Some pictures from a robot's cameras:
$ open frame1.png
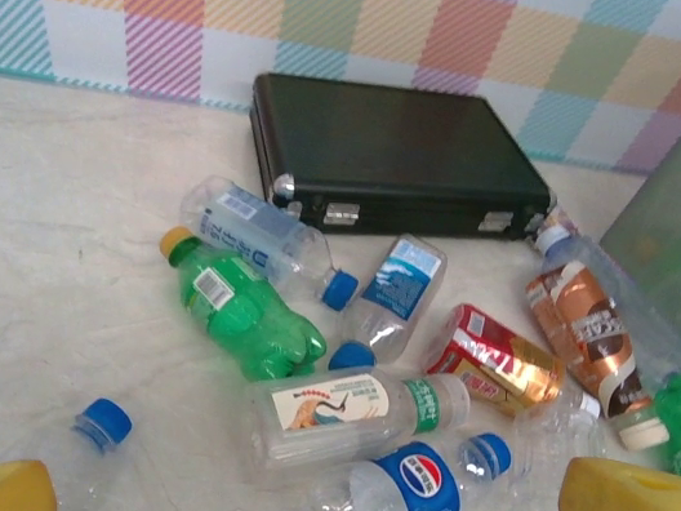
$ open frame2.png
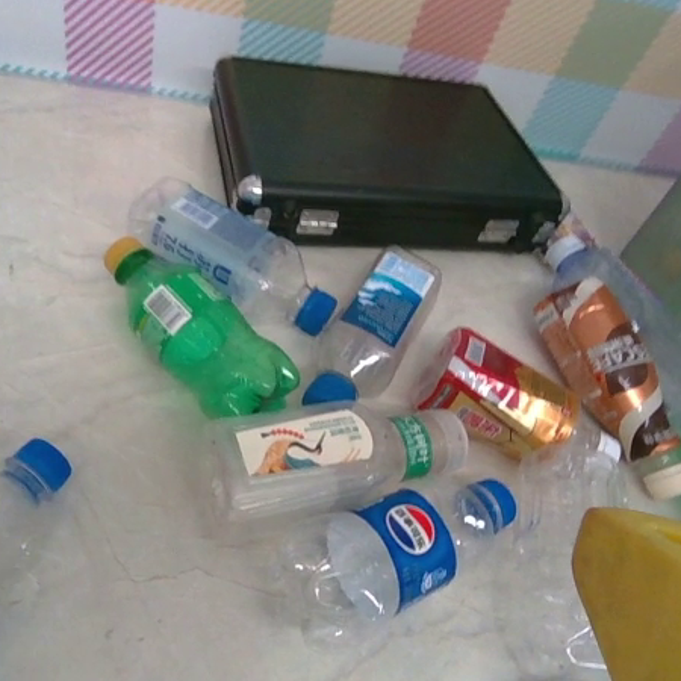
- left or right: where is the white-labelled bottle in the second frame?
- Left.
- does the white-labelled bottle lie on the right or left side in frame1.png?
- Left.
